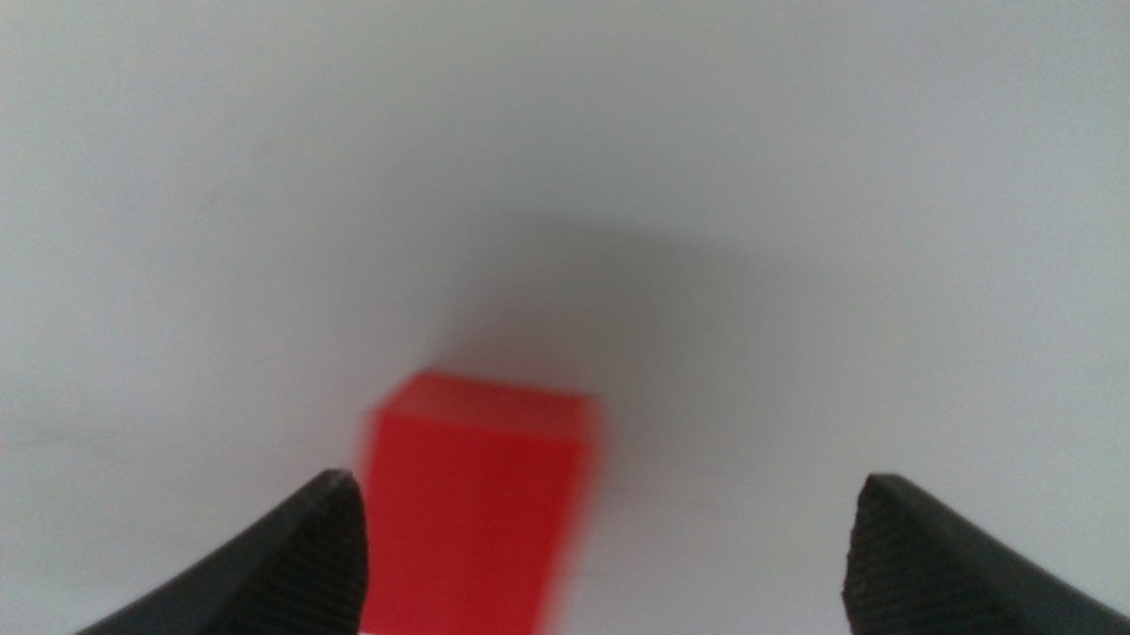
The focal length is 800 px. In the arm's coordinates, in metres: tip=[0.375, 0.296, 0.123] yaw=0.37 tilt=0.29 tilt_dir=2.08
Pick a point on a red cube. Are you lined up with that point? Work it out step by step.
Red cube: pixel (481, 461)
Where the gripper would land: (606, 407)
Gap right in the picture ≈ -0.028 m
Gap up in the picture ≈ -0.002 m
Picture right, in the arm's axes = (cos(yaw), sin(yaw)) = (cos(0.37), sin(0.37)) = (0.932, 0.362)
Picture up, in the arm's axes = (-sin(yaw), cos(yaw)) = (-0.362, 0.932)
Move = gap right * picture right + gap up * picture up = -0.028 * (0.932, 0.362) + (-0.002) * (-0.362, 0.932) = (-0.025, -0.012) m
Target = tip + move = (0.375, 0.296) + (-0.025, -0.012) = (0.350, 0.284) m
Length of the move = sqrt((-0.025)^2 + (-0.012)^2) = 0.028 m
Lined up (within 0.02 m)? 0.028 >= 0.02, so no
